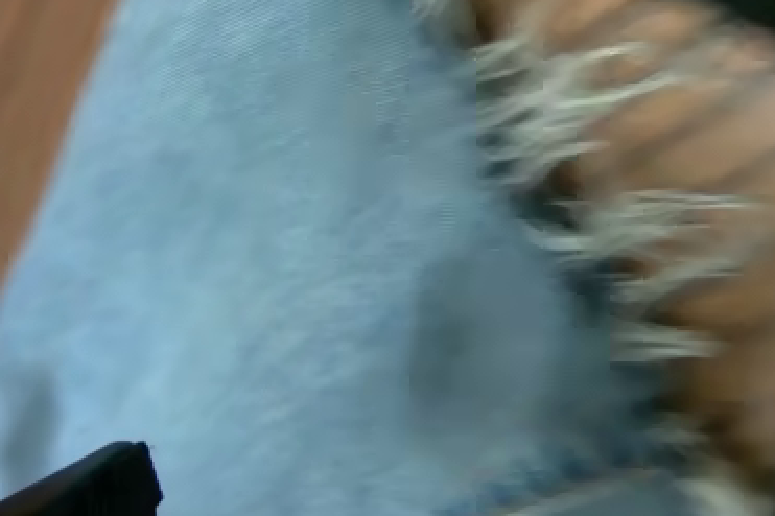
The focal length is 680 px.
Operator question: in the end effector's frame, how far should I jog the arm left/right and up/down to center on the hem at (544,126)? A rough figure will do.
Right: 1cm; up: 4cm.
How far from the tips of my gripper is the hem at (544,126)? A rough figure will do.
6cm.
